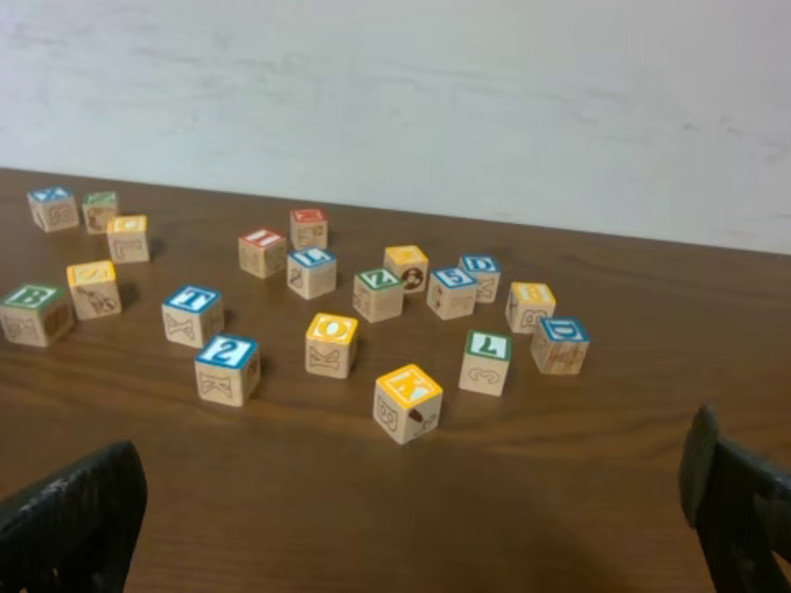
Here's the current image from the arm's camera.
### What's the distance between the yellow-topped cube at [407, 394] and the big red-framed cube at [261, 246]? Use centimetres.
around 20.9cm

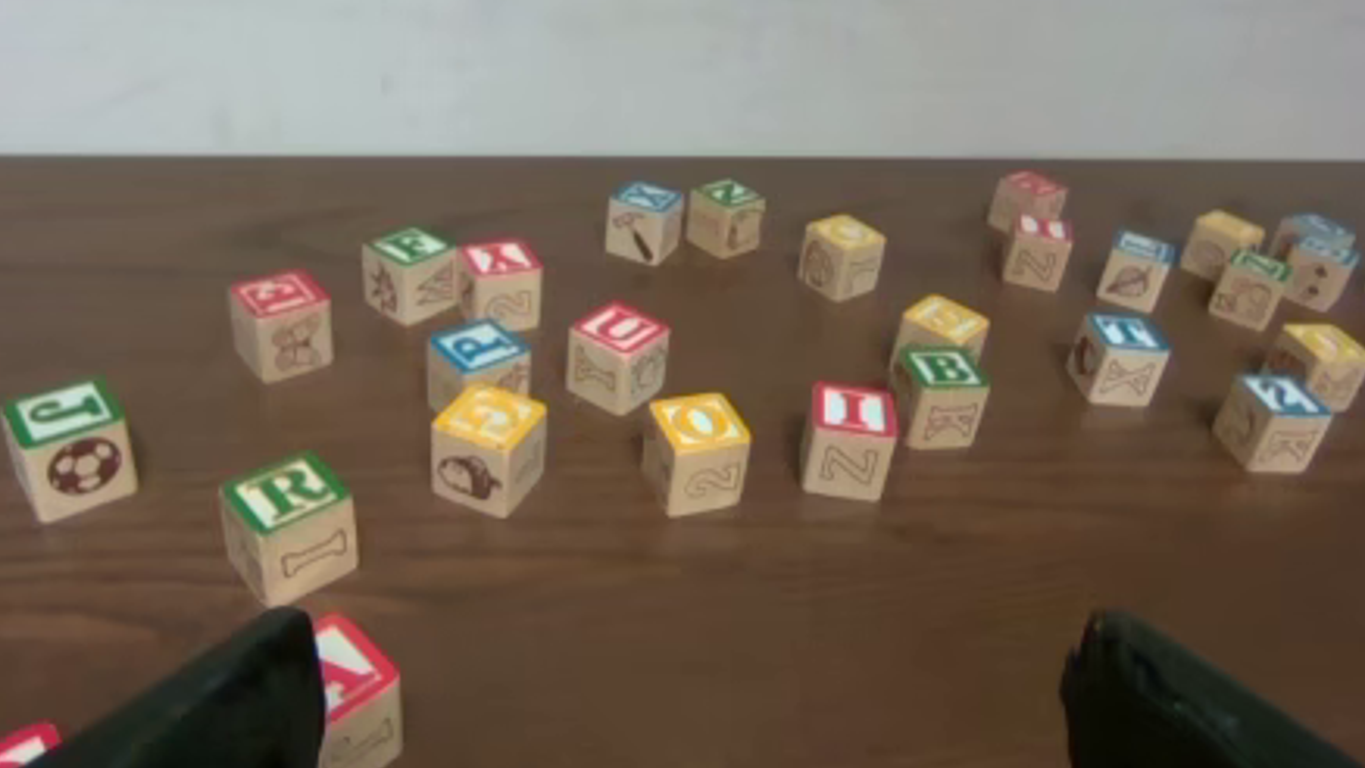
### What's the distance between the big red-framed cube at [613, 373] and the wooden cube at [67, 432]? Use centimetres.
around 18.6cm

